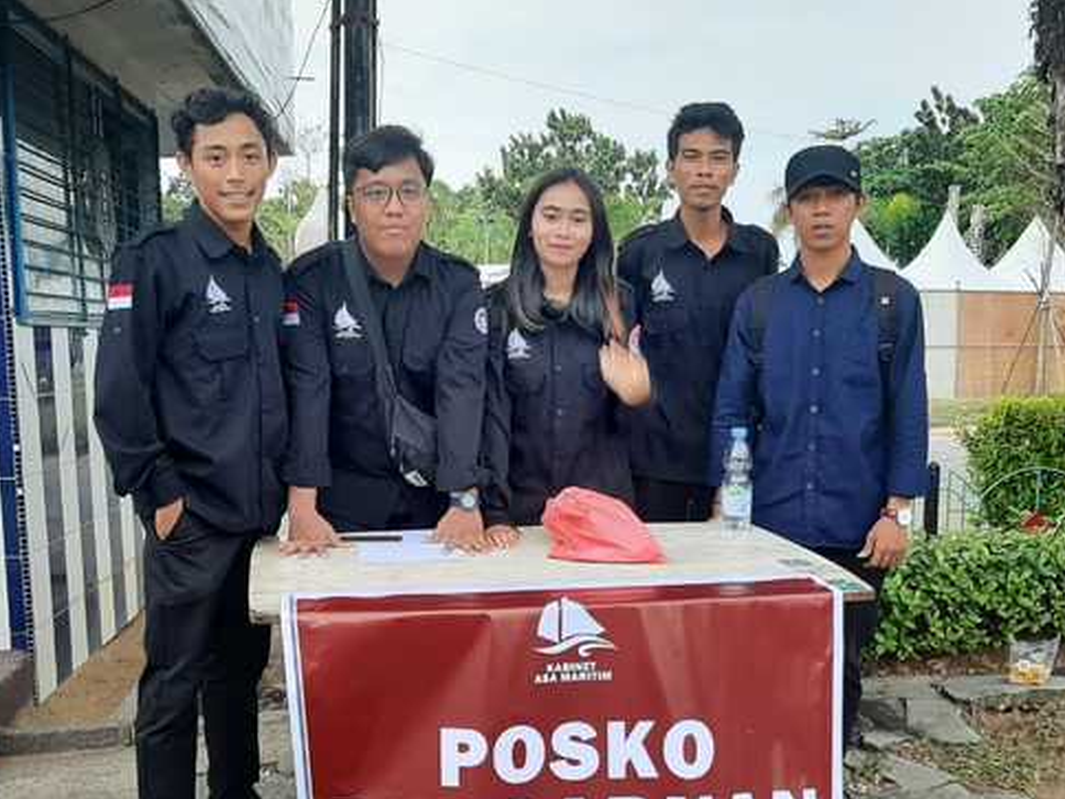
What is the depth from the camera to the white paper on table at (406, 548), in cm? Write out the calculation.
Edge pixels: (355, 555), (460, 551)
True span across the view: about 26.8 cm
Span in the image = sqrt((460 - 355)^2 + (555 - 551)^2) = 105 px
Focal length: about 1210 px
Depth = focal length * true span / span in the image = 1210 * 26.8 / 105 = 308.8 cm
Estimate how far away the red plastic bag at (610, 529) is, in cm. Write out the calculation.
Edge pixels: (542, 526), (648, 526)
True span across the view: about 26.2 cm
Span in the image = 648 - 542 = 106 px
Depth = focal length * true span / span in the image = 1210 * 26.2 / 106 = 299.1 cm
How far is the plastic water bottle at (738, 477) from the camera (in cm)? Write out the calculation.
Edge pixels: (736, 426), (735, 529)
True span across the view: about 28.7 cm
Span in the image = sqrt((736 - 735)^2 + (529 - 426)^2) = 103 px
Depth = focal length * true span / span in the image = 1210 * 28.7 / 103 = 337.2 cm
